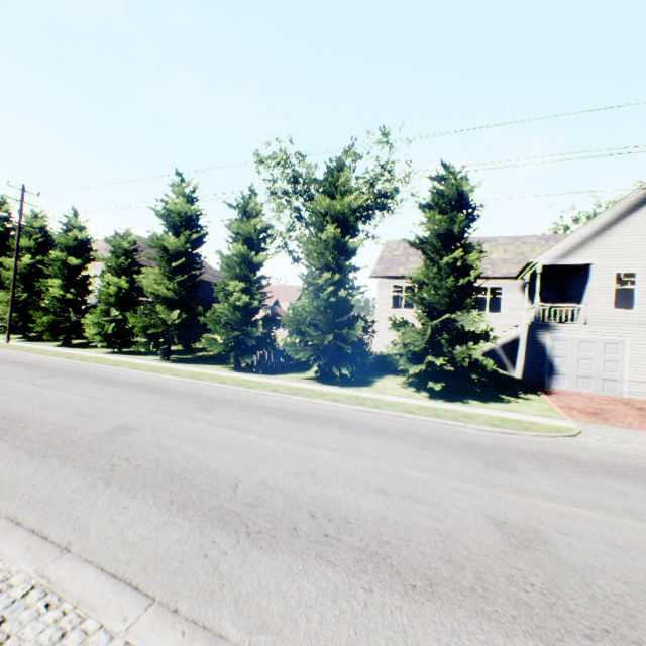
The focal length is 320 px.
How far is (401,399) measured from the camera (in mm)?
13406

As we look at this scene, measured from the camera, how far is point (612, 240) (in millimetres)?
16609

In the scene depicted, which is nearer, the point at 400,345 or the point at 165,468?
the point at 165,468

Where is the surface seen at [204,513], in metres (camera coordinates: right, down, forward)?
(-1.63, 2.62, 4.44)

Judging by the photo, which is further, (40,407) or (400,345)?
(400,345)

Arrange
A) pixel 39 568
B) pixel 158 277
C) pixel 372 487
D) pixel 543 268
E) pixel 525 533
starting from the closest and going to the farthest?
1. pixel 39 568
2. pixel 525 533
3. pixel 372 487
4. pixel 543 268
5. pixel 158 277

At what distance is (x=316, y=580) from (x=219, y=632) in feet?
3.41

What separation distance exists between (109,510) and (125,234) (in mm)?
23986

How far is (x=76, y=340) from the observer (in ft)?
91.2

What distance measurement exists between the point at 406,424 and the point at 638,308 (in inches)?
591

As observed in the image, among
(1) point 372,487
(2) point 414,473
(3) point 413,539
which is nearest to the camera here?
(3) point 413,539

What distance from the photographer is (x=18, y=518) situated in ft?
13.2

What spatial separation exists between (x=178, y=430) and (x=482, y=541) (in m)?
6.60

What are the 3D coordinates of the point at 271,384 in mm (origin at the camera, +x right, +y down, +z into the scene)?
(-2360, 2772, 14664)

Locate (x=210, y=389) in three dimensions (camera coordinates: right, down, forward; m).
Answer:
(-4.56, 2.68, 13.09)

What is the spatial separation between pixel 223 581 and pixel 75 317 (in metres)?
28.1

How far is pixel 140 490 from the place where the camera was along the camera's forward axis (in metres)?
4.92

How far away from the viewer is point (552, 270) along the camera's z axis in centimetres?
1880

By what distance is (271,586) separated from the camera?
3.26m

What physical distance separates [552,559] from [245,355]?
616 inches

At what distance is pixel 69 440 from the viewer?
21.8 feet

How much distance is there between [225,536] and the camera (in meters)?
3.99

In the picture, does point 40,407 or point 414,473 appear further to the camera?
point 40,407
